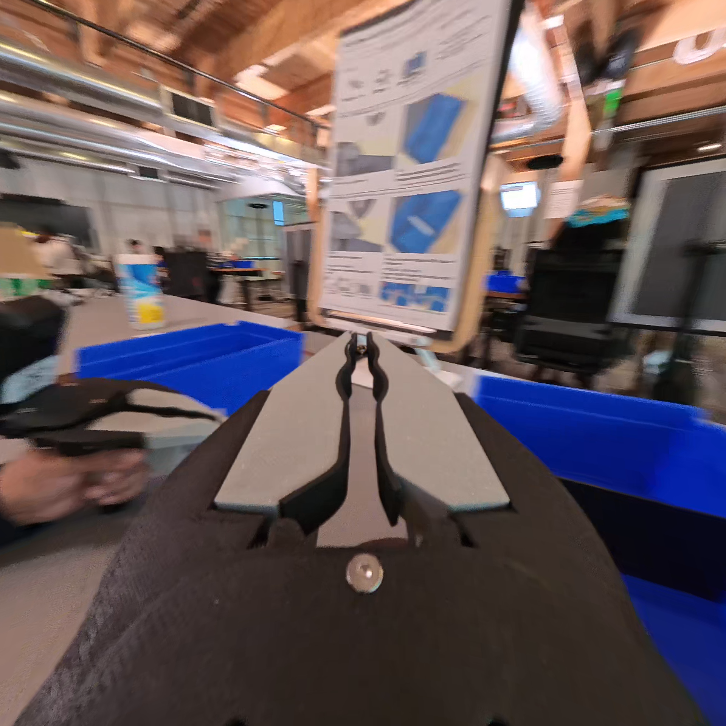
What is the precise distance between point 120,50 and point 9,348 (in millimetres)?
5871

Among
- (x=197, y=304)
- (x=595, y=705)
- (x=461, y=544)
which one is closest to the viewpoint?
(x=595, y=705)

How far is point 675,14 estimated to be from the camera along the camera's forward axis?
3.07m

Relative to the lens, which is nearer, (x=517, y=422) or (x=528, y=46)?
(x=517, y=422)

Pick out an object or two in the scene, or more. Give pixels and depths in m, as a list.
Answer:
- instruction board [408,177]: 0.460 m

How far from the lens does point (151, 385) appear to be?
0.30m

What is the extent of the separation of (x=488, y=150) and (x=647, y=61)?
5.74m

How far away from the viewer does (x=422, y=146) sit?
17.34 inches

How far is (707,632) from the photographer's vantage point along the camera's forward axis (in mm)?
208

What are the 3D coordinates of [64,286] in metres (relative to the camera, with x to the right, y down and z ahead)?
(-1.327, -0.338, 1.353)

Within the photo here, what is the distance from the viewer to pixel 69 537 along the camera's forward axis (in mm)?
274

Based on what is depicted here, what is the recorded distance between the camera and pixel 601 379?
2.60 meters

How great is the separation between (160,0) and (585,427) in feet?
17.16

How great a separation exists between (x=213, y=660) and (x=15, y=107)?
7060 millimetres

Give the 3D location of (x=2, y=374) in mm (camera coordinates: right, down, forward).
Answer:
(-258, 8, 218)

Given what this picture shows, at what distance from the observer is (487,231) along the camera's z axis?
1.323 feet

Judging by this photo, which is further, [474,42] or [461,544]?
[474,42]

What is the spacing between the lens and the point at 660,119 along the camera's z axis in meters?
4.17
